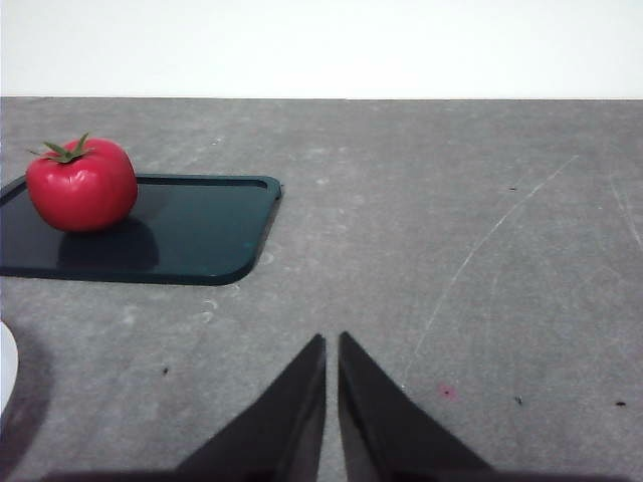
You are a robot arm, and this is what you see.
farther from camera (point [432, 143] vs point [397, 342]): point [432, 143]
point [270, 458] ↔ point [432, 143] distance: 0.513 metres
distance from camera to point [307, 404]: 0.087 metres
point [270, 458] observed depth: 0.069 metres
point [628, 36] vs point [264, 229] farther: point [628, 36]
depth at point [212, 457]: 0.069 metres
Euclidean point [628, 36]–point [307, 404]: 0.734 metres
